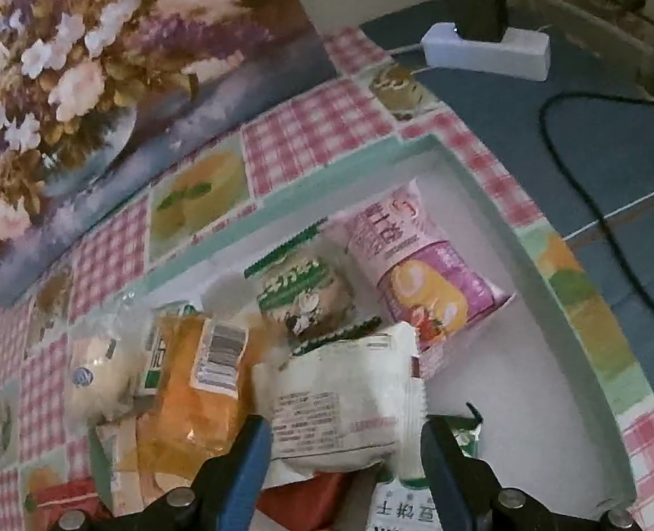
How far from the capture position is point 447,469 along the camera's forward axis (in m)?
0.078

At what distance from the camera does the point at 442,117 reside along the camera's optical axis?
27.5 cm

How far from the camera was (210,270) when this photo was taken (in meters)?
0.271

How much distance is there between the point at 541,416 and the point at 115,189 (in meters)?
0.460

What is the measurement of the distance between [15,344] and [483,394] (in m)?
0.552

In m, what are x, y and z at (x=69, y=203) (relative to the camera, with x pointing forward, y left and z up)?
(0.392, 0.317, 0.090)

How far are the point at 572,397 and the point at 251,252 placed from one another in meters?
0.220

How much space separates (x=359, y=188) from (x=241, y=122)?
204 millimetres

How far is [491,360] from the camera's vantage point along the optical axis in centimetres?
17.0

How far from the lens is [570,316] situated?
0.167 metres

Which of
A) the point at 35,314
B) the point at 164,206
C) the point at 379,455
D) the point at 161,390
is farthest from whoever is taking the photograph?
the point at 35,314

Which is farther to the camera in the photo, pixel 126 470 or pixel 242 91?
pixel 242 91

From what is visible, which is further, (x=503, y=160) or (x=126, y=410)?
(x=503, y=160)

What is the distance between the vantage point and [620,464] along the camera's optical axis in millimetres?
106

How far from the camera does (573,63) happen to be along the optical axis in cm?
26.7

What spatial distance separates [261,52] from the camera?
1.117 feet

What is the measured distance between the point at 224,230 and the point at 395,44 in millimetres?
286

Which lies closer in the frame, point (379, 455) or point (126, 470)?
point (379, 455)

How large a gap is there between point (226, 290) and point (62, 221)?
1.029ft

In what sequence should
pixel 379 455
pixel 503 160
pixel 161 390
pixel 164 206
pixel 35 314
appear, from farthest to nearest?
pixel 35 314, pixel 164 206, pixel 503 160, pixel 161 390, pixel 379 455

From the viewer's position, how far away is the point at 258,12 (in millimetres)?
313

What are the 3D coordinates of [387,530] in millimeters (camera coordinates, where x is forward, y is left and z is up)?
(126, -24, -107)

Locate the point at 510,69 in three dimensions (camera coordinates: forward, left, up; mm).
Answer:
(277, -156, 179)
